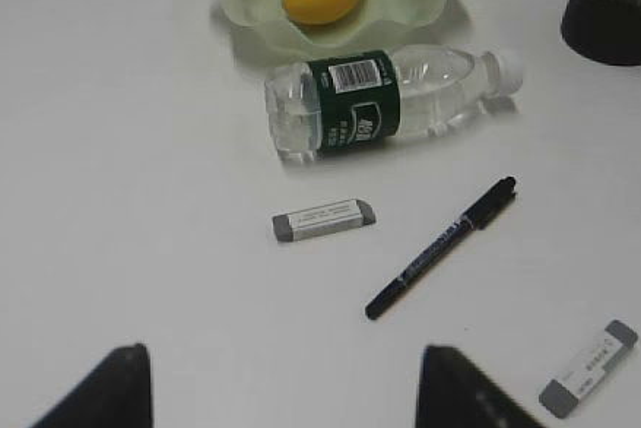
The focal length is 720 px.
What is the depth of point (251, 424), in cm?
36.8
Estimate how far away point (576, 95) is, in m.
0.525
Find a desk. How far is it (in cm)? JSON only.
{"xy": [19, 171], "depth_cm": 49.0}
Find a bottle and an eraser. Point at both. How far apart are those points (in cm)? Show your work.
Bottle: pixel (389, 101), depth ≈ 46.2 cm
Eraser: pixel (324, 218), depth ≈ 44.4 cm
Gap in the image plane ≈ 8.6 cm
Depth gap = 46.2 - 44.4 = 1.8 cm
Straight-line distance = sqrt(gap in the image plane^2 + depth gap^2) = sqrt(8.6^2 + 1.8^2) = 8.8 cm
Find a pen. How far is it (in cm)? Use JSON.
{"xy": [441, 246], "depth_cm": 42.9}
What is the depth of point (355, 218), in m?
0.448
